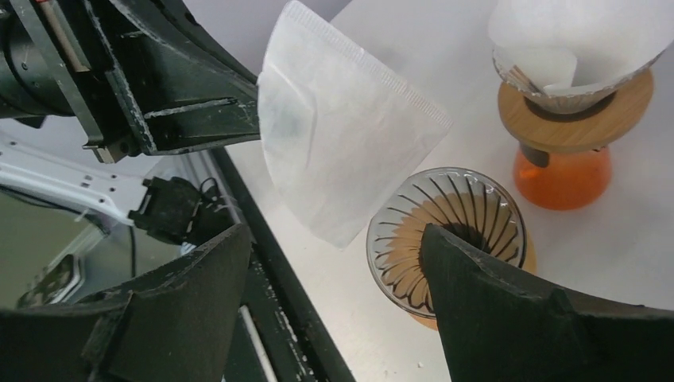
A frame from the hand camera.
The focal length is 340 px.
### After going 10 centimetres forward, am I still short of the flat coffee filter at (342, 143)?
No.

### lateral offset of the flat coffee filter at (342, 143) from the gripper fingers?
0.3 centimetres to the right.

